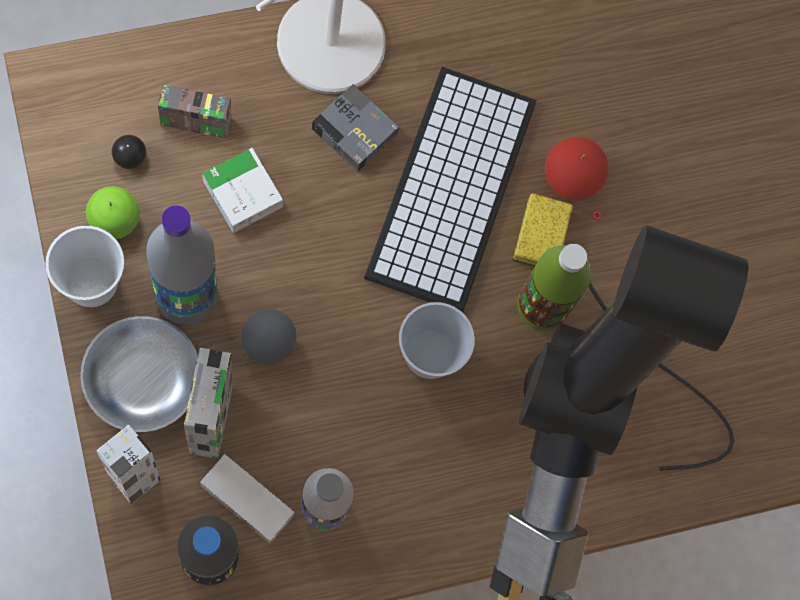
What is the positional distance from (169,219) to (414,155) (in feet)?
1.47

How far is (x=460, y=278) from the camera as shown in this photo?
2.09 meters

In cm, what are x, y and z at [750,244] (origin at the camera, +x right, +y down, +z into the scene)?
(44.8, -7.1, 215.6)

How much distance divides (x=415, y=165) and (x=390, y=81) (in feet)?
0.41

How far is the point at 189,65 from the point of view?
2156 mm

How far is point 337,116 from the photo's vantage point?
83.64 inches

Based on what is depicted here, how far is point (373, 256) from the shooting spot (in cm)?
209.4

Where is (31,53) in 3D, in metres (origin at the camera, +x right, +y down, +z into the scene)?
(-0.468, -0.313, 2.142)

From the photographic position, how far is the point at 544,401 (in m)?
1.61

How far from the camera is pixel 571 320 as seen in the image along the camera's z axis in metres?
2.11

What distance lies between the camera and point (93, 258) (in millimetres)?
2073

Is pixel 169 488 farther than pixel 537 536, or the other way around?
pixel 169 488

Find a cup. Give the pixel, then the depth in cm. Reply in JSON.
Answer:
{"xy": [436, 340], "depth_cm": 208.3}

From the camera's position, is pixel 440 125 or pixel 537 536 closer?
pixel 537 536

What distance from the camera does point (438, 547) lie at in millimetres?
2019

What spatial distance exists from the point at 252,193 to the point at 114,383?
0.944 feet

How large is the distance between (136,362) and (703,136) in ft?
2.57

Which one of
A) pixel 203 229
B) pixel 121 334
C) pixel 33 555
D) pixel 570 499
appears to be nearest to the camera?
pixel 570 499
